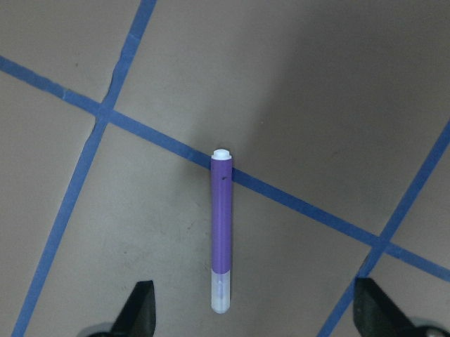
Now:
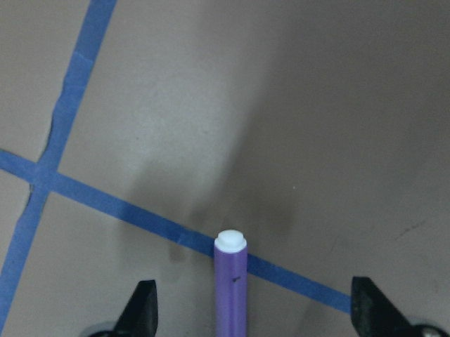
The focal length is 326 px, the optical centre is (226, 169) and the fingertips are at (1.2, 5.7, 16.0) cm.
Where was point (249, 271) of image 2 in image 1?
[234, 179]
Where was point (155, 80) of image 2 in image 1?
[177, 52]
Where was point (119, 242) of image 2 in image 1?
[150, 158]
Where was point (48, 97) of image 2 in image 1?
[110, 61]
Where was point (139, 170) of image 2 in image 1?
[165, 108]
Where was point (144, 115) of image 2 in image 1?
[169, 73]
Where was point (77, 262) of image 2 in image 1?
[122, 171]
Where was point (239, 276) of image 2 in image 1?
[226, 176]
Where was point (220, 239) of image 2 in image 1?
[215, 154]
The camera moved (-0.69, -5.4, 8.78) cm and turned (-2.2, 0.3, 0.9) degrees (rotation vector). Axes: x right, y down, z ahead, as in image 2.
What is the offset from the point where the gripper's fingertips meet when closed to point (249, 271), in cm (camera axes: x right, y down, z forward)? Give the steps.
In image 1: (234, 179)
Lens distortion: small
With the camera's turn undone = (234, 179) rotated by (2.2, -0.3, -0.9) degrees = (232, 166)
Shift in y = 166 - 271 = -105 px
Pixels from centre = 166 - 169 = -3 px
Depth = (focal length · move down - pixels from centre · move ahead) / shift = (326 · (-5.4) - (-3) · 8.78) / (-105) = (-1760.4 - (-26.34)) / (-105) = -1734.06 / (-105) = 16.5 cm
Right of the camera = (x - centre x) · depth / focal length = (249 - 226) · 16.5 / 326 = 1.2 cm
Down from the camera = (y - centre y) · depth / focal length = (271 - 169) · 16.5 / 326 = 5.2 cm
Offset = (right, down, depth) - fingertips = (1.2, 5.2, 16.5) - (1.2, 5.7, 16.0) = (0.0, -0.5, 0.5) cm
Would closing now pinch that exact spot? maybe
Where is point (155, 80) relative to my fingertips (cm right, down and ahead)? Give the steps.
In image 1: (177, 52)
Lens distortion: small
With the camera's turn undone = (177, 52) rotated by (2.2, -0.3, -0.9) degrees = (173, 38)
Shift in y = 38 - 80 = -42 px
Pixels from centre = 38 - 169 = -131 px
Depth = (focal length · move down - pixels from centre · move ahead) / shift = (326 · (-5.4) - (-131) · 8.78) / (-42) = (-1760.4 - (-1150.18)) / (-42) = -610.22 / (-42) = 14.5 cm
Right of the camera = (x - centre x) · depth / focal length = (155 - 226) · 14.5 / 326 = -3.2 cm
Down from the camera = (y - centre y) · depth / focal length = (80 - 169) · 14.5 / 326 = -4.0 cm
Offset = (right, down, depth) - fingertips = (-3.2, -4.0, 14.5) - (1.2, 5.7, 16.0) = (-4.4, -9.7, -1.5) cm
Would closing now pinch that exact spot? no
